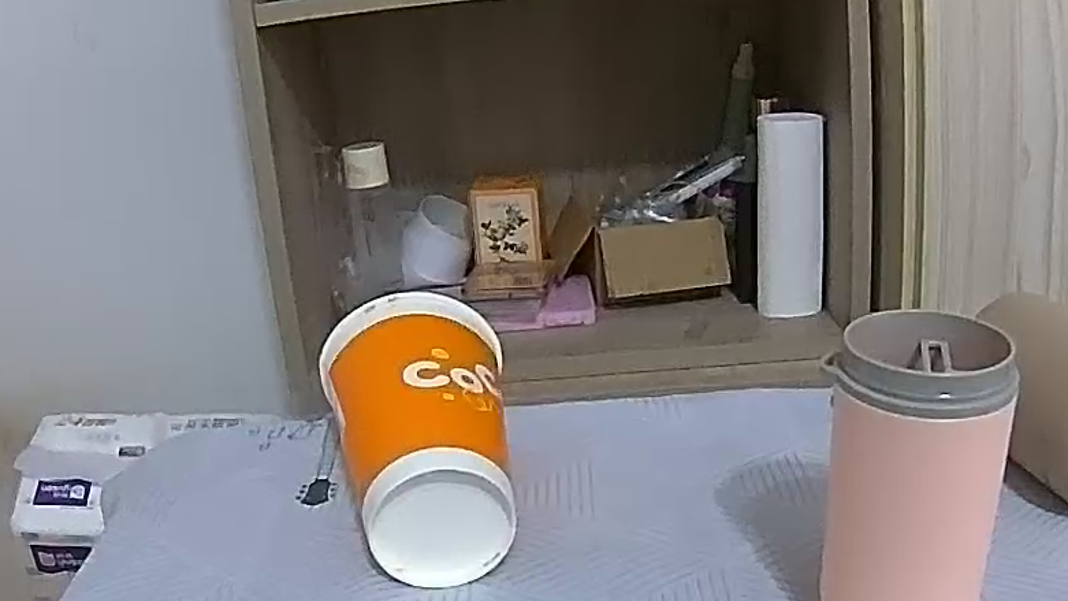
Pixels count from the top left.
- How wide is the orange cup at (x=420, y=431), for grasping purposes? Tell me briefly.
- The real-world width of the orange cup at (x=420, y=431) is close to 7.1cm.
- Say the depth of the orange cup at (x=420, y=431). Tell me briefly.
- The distance from the camera to the orange cup at (x=420, y=431) is 40.3cm.
